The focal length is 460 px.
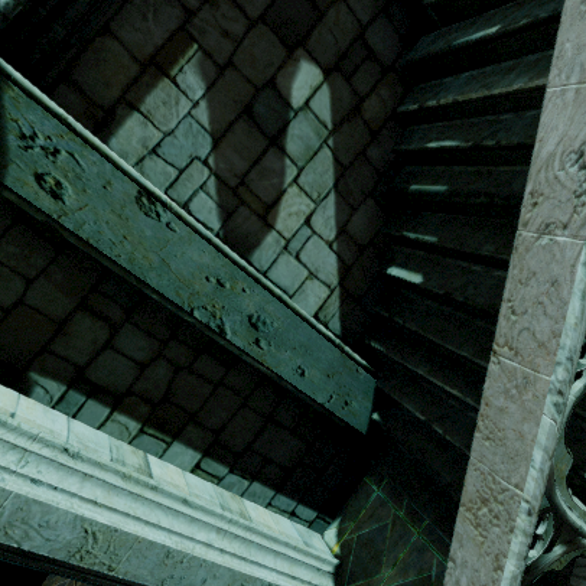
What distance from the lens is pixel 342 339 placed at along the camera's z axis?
4657mm

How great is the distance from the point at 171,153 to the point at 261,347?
1712 millimetres

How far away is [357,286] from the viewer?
4.57m

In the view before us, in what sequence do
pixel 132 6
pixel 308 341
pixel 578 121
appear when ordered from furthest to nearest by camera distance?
pixel 308 341
pixel 132 6
pixel 578 121

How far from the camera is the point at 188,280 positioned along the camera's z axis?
3.66 m

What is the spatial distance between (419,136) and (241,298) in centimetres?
214

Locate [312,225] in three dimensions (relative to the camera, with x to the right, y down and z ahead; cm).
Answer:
(19, -61, 425)

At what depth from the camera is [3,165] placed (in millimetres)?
3051

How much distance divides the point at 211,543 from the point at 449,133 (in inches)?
150

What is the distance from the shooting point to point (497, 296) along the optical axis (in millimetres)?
3247

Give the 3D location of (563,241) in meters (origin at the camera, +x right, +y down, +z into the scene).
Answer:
(1.10, -0.21, 1.79)

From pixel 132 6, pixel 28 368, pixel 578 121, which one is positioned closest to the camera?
pixel 578 121

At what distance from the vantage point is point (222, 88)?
3.67 metres

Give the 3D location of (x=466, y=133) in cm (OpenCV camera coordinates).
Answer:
(138, -125, 358)

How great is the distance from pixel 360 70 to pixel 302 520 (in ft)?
15.0

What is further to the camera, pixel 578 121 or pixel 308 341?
pixel 308 341

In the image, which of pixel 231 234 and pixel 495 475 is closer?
pixel 495 475

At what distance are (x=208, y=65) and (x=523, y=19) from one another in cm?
224

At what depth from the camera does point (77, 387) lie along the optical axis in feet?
12.3

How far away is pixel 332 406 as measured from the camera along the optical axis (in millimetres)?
4505

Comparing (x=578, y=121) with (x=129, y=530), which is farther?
(x=129, y=530)

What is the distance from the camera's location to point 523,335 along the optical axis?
1.96 meters

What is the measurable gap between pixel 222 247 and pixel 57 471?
190 cm
